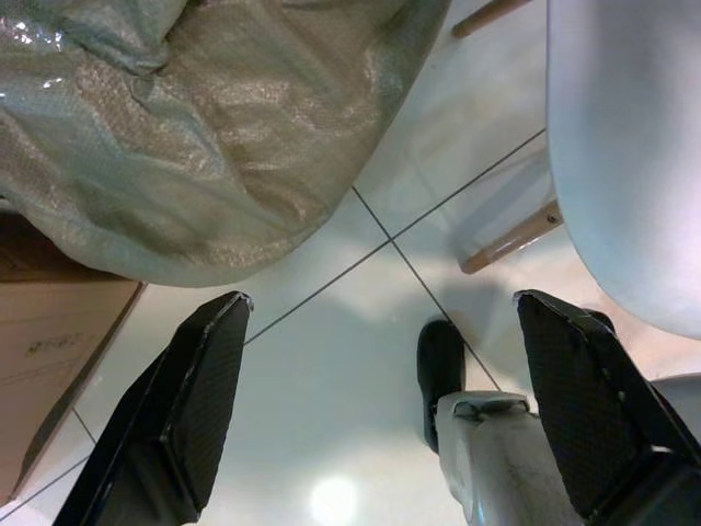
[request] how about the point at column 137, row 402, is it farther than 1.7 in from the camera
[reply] yes
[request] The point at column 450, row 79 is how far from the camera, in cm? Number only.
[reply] 66.3
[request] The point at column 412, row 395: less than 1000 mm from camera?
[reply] yes
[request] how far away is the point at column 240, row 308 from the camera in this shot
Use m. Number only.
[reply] 0.104
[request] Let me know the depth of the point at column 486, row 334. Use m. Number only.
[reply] 0.669
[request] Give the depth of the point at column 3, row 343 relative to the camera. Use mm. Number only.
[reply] 427
